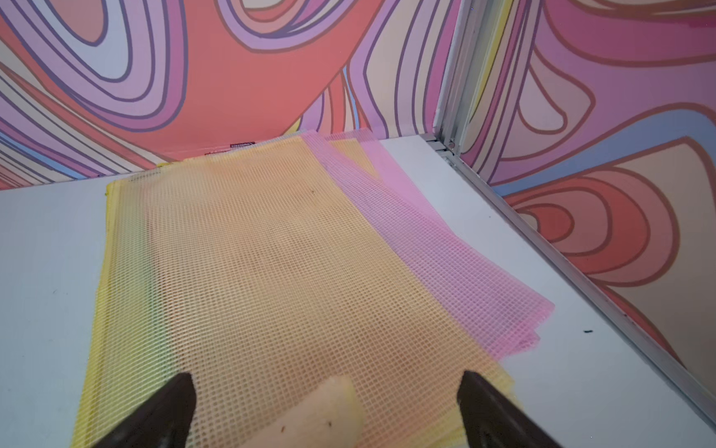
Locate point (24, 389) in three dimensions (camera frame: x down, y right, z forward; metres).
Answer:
(0.098, -0.212, 0.157)

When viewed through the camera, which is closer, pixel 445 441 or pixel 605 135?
pixel 445 441

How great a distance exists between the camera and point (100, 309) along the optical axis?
0.643ft

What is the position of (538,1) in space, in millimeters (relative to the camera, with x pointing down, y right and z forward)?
(-204, 177, 295)

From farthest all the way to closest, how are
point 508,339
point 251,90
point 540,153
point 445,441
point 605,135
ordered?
point 251,90 → point 540,153 → point 605,135 → point 508,339 → point 445,441

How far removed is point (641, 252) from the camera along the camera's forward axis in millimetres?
243

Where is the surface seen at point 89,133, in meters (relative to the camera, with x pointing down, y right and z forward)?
(-0.110, -0.349, 0.333)

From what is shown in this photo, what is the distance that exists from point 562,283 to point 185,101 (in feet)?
1.512

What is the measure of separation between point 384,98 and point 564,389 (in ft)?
1.242

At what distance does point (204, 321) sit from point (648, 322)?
1.137ft

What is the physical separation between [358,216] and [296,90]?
0.686ft

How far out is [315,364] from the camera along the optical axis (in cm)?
18.2

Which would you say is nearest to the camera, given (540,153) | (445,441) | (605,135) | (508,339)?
(445,441)

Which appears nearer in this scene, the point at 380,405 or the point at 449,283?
the point at 380,405

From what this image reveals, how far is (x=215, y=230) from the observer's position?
0.852ft

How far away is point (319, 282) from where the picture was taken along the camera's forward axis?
22.6 cm

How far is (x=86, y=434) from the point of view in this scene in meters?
0.142

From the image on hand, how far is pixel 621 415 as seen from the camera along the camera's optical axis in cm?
18.2

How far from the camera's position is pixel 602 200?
0.868 ft

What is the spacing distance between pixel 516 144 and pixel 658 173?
0.438ft

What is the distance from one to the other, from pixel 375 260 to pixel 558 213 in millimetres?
201

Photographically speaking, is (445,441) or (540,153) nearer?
(445,441)

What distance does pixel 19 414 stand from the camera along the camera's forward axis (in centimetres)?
14.7
